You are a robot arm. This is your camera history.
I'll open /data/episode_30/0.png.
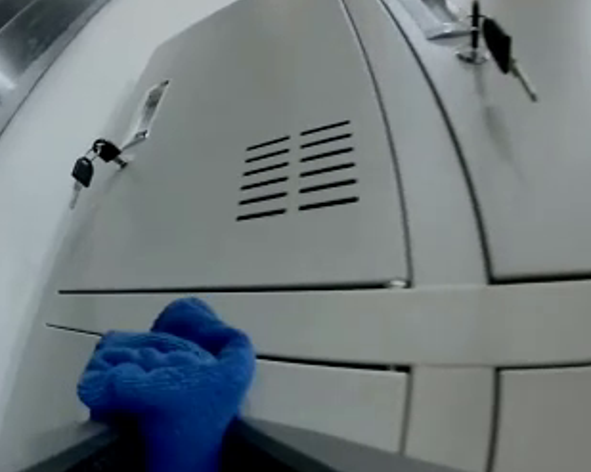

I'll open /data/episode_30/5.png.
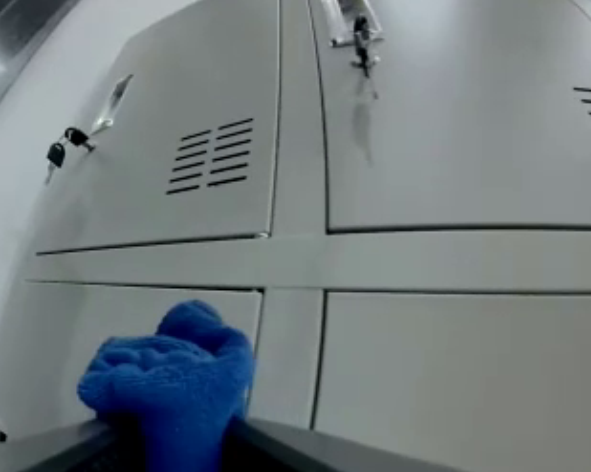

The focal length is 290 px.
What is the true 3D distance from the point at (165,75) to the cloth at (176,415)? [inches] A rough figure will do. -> I get 14 in.
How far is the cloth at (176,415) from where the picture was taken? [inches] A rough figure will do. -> That's 3 in.
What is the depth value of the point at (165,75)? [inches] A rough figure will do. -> 12 in, roughly.
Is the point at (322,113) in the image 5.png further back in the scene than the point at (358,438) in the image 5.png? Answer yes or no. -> yes
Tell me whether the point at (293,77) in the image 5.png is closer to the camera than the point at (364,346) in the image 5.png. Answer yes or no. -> no
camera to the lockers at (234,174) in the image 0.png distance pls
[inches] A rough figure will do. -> About 7 in from the camera.
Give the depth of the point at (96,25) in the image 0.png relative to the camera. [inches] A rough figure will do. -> The camera is 13 in from the point at (96,25) in the image 0.png.
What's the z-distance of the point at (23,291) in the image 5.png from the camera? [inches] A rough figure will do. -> Around 8 in.
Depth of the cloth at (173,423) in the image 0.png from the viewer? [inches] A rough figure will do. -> 3 in from the camera.
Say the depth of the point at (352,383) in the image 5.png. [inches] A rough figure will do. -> Roughly 5 in.
